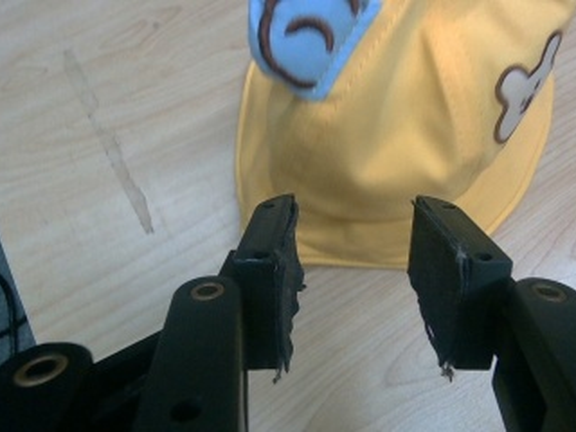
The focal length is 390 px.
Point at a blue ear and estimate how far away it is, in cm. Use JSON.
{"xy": [306, 31], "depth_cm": 12.1}
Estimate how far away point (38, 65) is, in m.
0.263
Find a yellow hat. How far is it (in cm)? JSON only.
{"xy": [414, 117], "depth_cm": 15.8}
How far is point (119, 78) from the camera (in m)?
0.259
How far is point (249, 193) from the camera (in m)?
0.209
